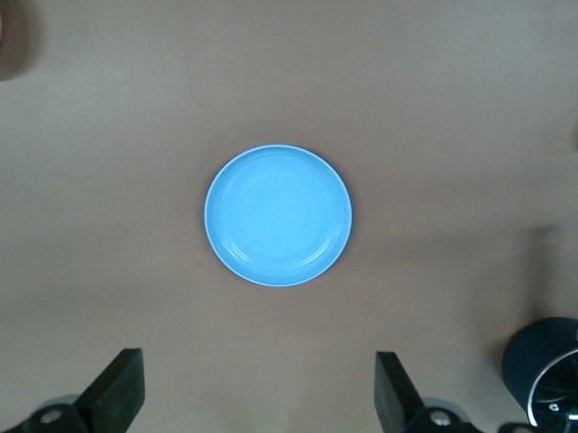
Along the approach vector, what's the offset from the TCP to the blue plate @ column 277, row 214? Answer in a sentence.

The gripper's remaining advance to be level with the blue plate @ column 277, row 214 is 39.2 cm.

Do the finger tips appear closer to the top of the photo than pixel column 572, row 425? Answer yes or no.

Yes.

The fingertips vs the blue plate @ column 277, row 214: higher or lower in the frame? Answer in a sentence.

The fingertips are lower in the frame.

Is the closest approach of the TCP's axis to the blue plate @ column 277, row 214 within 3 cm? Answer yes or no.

Yes

